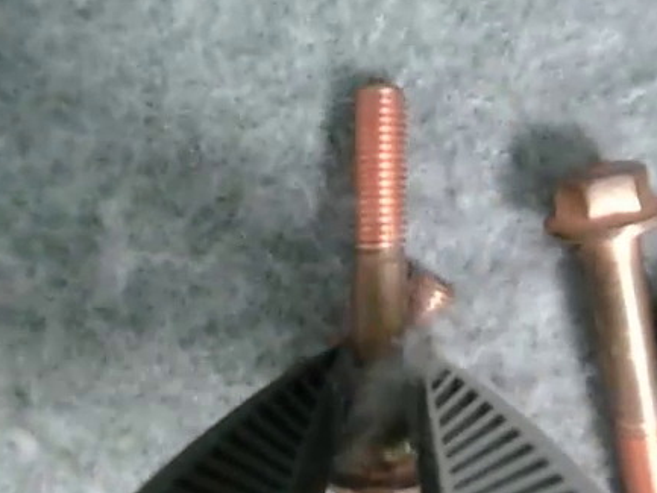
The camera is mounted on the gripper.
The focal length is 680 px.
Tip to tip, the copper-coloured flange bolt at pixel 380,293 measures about 4.5 cm.
